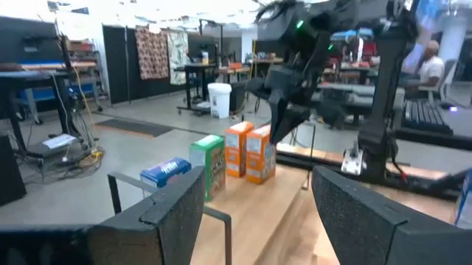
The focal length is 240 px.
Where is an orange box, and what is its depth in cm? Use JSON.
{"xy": [261, 149], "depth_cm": 54.0}
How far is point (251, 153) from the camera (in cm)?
55.6
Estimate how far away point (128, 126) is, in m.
3.957
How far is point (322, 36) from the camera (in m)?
0.403
